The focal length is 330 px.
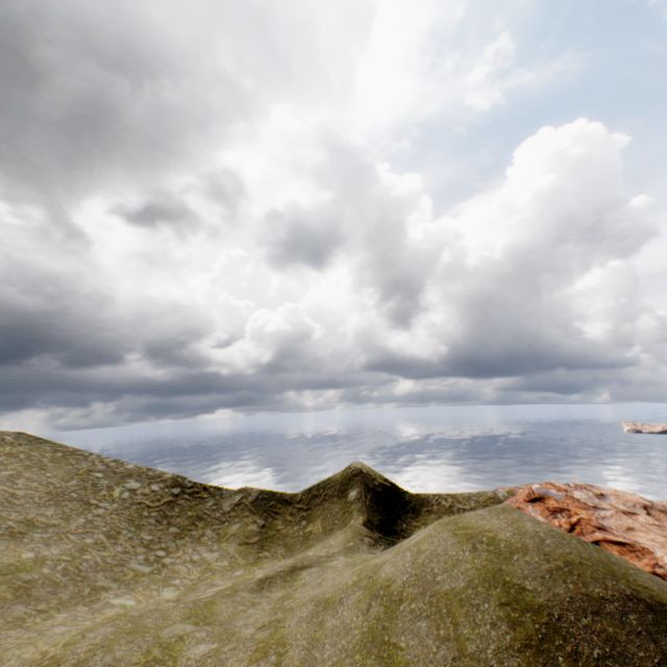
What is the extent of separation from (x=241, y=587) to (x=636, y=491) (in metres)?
98.6

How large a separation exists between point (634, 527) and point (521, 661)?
70.6 ft

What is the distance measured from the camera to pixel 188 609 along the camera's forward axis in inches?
484

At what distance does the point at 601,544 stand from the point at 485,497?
12.6m

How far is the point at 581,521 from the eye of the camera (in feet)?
65.0

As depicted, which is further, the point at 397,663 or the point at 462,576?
the point at 462,576

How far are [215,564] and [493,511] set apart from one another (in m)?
18.7

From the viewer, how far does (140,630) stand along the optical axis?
1042 centimetres

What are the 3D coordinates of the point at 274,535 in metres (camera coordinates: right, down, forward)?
(-4.52, 15.49, 25.61)

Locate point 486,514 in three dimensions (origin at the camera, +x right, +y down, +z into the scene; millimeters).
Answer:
(5082, 6019, 11102)

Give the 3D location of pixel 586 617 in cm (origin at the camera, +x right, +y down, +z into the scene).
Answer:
(526, 591, 694)

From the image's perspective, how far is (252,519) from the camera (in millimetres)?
26641

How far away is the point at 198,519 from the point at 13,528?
11.3 m

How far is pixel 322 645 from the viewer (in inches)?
348

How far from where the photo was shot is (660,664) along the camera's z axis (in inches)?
242

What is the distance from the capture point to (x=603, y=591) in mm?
7320

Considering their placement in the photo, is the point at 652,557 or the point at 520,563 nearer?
the point at 520,563

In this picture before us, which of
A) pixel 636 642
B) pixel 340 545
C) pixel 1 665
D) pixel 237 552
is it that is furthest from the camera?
pixel 237 552

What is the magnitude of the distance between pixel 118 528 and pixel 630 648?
26.3 metres

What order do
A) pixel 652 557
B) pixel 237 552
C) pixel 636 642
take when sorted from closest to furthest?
pixel 636 642
pixel 652 557
pixel 237 552

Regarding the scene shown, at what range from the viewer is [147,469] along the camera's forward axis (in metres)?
29.7

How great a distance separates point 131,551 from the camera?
20766 mm

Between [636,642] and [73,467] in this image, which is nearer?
[636,642]
